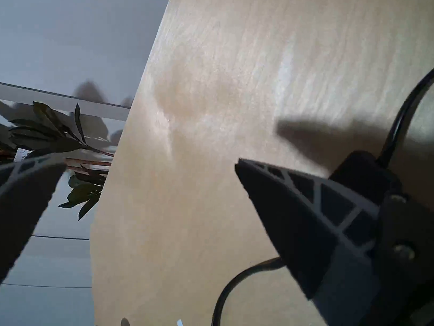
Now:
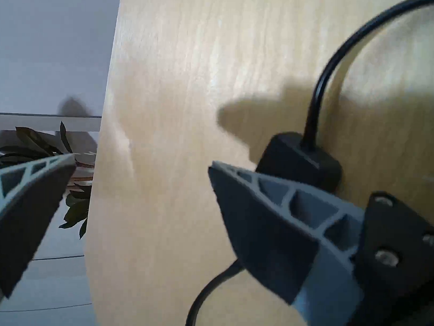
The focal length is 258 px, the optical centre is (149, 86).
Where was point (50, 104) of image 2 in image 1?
[68, 85]
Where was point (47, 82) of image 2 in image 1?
[69, 63]
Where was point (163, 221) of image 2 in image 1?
[200, 205]
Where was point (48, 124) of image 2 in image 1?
[64, 104]
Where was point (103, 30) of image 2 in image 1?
[132, 21]
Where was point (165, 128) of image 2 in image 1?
[216, 116]
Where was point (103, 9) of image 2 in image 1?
[135, 0]
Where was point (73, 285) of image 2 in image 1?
[61, 266]
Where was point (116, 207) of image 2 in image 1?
[139, 190]
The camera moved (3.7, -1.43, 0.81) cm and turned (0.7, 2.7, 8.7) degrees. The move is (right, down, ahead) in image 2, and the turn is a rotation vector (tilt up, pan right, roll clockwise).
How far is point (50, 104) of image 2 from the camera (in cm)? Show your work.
In image 1: (68, 85)
Lens distortion: small
Corrected for the turn = (68, 85) rotated by (-0.7, -2.7, -8.7) degrees = (55, 102)
Disparity in x = 55 - 50 = 5 px, too small to triangulate
Depth by eye ≈ 150.5 cm
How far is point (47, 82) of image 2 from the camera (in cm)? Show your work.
In image 1: (69, 63)
Lens distortion: small
Corrected for the turn = (69, 63) rotated by (-0.7, -2.7, -8.7) degrees = (53, 79)
Disparity in x = 53 - 47 = 6 px, too small to triangulate
Depth by eye ≈ 145.8 cm
